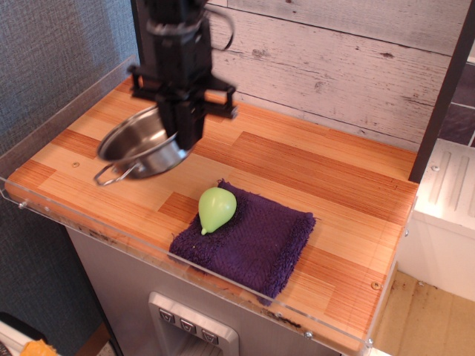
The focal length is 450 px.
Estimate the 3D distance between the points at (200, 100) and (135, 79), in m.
0.065
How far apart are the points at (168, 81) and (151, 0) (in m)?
0.064
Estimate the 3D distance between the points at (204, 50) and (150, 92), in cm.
6.1
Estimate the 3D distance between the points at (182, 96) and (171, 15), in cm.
7.3
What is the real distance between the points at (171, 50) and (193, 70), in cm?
2.6
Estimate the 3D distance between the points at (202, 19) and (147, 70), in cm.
6.6
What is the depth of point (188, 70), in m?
0.361
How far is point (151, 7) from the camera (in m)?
0.334
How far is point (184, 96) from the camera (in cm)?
38.7
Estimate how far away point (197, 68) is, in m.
0.372
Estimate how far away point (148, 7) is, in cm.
34.9
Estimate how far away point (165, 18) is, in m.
0.337
